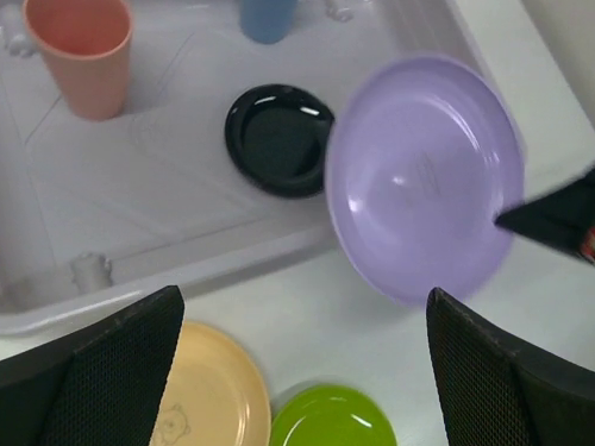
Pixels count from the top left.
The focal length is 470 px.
- For someone facing the lens head-on, which arm, right or left, could reach the lilac plate at <424, 163> without crossing their body?
- left
- When adding a border on one side to centre the lilac plate at <424, 163>, which side gets the border, left or right?
- right
